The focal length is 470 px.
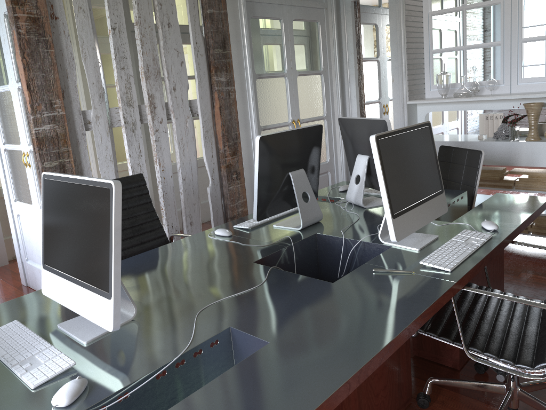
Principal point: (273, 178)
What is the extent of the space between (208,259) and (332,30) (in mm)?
2978

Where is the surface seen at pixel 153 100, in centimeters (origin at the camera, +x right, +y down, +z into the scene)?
(-77, -50, 304)

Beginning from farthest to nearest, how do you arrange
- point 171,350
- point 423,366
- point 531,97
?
point 531,97 > point 423,366 > point 171,350

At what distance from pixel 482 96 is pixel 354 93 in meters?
1.18

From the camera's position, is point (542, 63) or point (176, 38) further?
point (542, 63)

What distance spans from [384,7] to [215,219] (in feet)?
10.2

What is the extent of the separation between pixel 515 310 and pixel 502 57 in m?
2.59

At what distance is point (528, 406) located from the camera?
2010mm

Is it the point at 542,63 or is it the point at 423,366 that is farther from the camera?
the point at 542,63

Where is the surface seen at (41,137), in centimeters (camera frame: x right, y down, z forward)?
(-123, -22, 250)

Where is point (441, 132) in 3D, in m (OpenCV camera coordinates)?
(2.27, -0.62, 6.34)

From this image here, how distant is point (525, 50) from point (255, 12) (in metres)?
2.16

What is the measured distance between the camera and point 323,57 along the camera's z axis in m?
4.32

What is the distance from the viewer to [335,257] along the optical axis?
2187 mm

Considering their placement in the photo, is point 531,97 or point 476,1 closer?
point 531,97

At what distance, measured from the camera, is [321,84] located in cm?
435

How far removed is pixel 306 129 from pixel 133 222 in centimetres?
106

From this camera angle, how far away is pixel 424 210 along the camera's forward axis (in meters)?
1.97

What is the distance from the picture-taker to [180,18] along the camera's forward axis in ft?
20.5

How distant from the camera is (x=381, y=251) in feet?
6.59

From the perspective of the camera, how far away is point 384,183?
1.77 m

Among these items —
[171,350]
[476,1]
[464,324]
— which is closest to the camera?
[171,350]

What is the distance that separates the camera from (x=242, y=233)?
2343 millimetres
